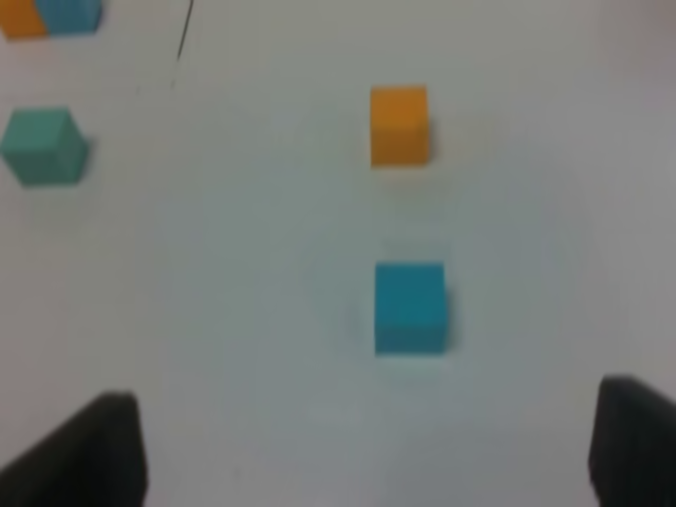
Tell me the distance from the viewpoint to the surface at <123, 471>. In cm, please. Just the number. 9.6
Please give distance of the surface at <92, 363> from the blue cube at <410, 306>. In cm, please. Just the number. 23.7
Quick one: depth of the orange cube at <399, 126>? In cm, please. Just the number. 43.4
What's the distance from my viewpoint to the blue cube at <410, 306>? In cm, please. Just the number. 35.0
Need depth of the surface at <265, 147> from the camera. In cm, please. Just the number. 49.8
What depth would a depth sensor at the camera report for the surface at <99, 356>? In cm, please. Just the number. 39.5
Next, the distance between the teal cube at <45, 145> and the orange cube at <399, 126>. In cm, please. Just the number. 30.4
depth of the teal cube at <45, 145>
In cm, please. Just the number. 46.0
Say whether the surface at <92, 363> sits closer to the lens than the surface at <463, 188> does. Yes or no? yes
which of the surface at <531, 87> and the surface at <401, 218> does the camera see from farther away surface at <531, 87>
